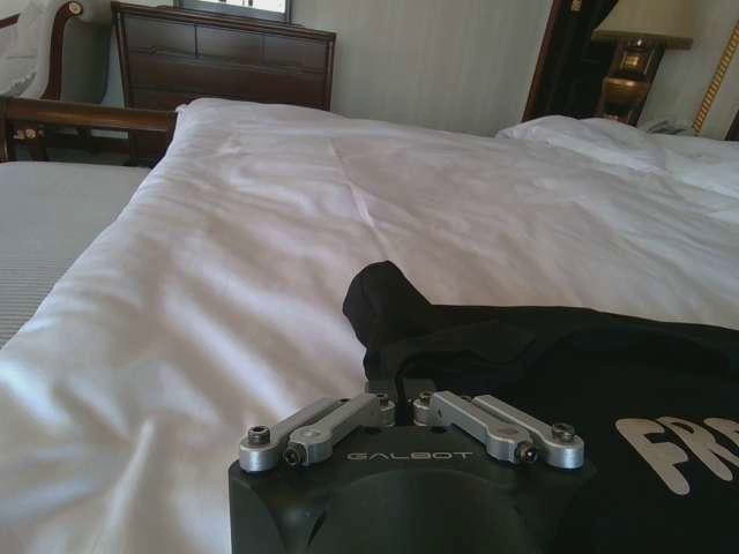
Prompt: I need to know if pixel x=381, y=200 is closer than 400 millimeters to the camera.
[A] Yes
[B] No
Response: [B]

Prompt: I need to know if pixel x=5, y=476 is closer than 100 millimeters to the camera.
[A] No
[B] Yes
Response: [A]

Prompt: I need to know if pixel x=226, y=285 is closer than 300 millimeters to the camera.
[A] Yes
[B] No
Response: [B]

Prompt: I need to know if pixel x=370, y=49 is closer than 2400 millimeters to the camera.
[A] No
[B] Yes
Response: [A]

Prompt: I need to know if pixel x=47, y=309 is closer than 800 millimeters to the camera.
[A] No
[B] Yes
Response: [B]

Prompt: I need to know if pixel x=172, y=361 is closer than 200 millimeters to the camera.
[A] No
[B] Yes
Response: [A]

